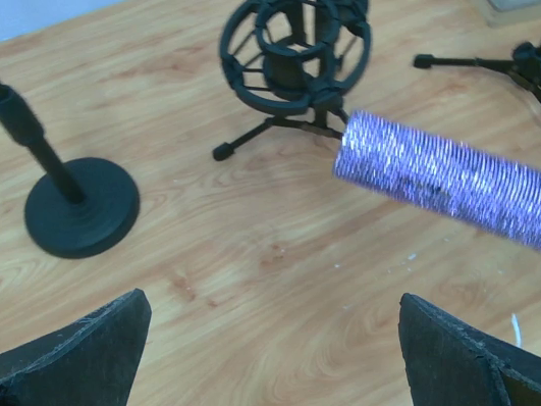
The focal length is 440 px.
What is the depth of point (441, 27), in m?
0.545
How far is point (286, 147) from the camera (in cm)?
46.5
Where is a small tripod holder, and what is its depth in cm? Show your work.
Position in the image: (304, 91)
Edges: (226, 80), (359, 80)
Size in the image = 359 − 226 = 133 px
Real size ≈ 8.3 cm
Depth = focal length × real size ÷ size in the image = 440 × 8.3 ÷ 133 = 27.5 cm
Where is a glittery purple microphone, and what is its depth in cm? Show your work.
Position in the image: (535, 208)
Edges: (461, 219), (484, 152)
Size in the image = √((484 − 461)² + (219 − 152)²) = 71 px
Real size ≈ 3.7 cm
Depth = focal length × real size ÷ size in the image = 440 × 3.7 ÷ 71 = 22.9 cm
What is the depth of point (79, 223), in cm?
41.0
